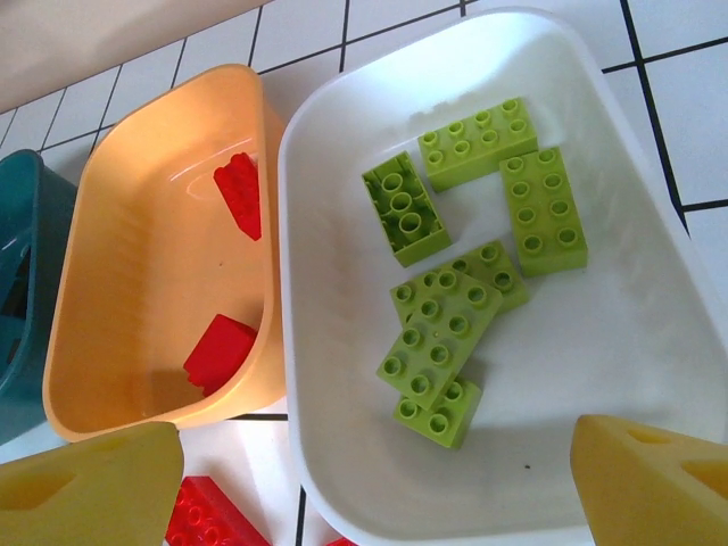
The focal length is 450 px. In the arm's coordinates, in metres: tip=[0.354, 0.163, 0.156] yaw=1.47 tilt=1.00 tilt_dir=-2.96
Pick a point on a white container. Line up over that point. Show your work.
White container: pixel (637, 330)
Going straight down, the gripper lands at: (493, 479)
Gap right in the image ≈ 0.073 m
Gap up in the image ≈ 0.059 m
Image right, in the arm's axes = (cos(yaw), sin(yaw)) = (cos(1.47), sin(1.47)) = (0.101, 0.995)
Image up, in the arm's axes = (-sin(yaw), cos(yaw)) = (-0.995, 0.101)
Move = gap right × image right + gap up × image up = 0.073 × (0.101, 0.995) + 0.059 × (-0.995, 0.101) = (-0.051, 0.079) m
Target = tip + move = (0.354, 0.163) + (-0.051, 0.079) = (0.303, 0.242) m
Length of the move = √((-0.051)² + 0.079²) = 0.094 m
Lined up to begin with (within 0.02 m)? 0.094 ≥ 0.02, so no
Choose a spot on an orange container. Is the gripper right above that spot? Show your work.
Orange container: pixel (126, 296)
Going straight down, the gripper lands at: (493, 479)
Gap right in the image ≈ -0.243 m
Gap up in the image ≈ 0.129 m
Image right, in the arm's axes = (cos(yaw), sin(yaw)) = (cos(1.47), sin(1.47)) = (0.101, 0.995)
Image up, in the arm's axes = (-sin(yaw), cos(yaw)) = (-0.995, 0.101)
Move = gap right × image right + gap up × image up = -0.243 × (0.101, 0.995) + 0.129 × (-0.995, 0.101) = (-0.153, -0.229) m
Target = tip + move = (0.354, 0.163) + (-0.153, -0.229) = (0.201, -0.066) m
Length of the move = √((-0.153)² + (-0.229)²) = 0.275 m
Lined up (within 0.02 m)? 0.275 ≥ 0.02, so no
